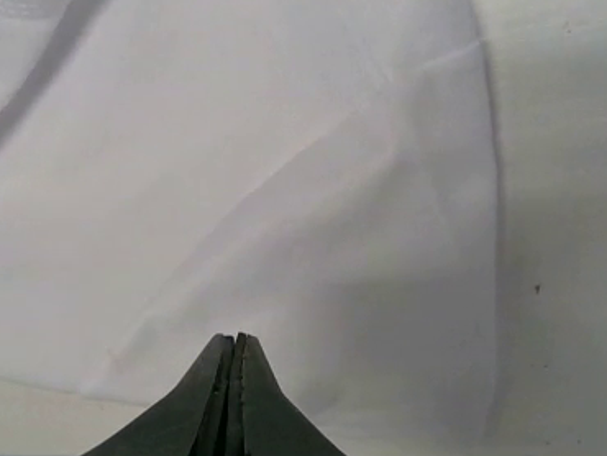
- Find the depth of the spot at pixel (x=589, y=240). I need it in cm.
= 19.0
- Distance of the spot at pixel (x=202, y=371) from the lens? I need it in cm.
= 11.4
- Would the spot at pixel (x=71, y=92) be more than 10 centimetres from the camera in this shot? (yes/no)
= Yes.
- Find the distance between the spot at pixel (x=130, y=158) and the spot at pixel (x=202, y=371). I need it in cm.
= 12.1
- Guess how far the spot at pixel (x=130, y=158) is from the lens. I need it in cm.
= 21.6
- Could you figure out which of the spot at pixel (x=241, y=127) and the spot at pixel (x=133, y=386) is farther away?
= spot at pixel (x=133, y=386)
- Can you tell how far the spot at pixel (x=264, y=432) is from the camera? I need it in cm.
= 8.6
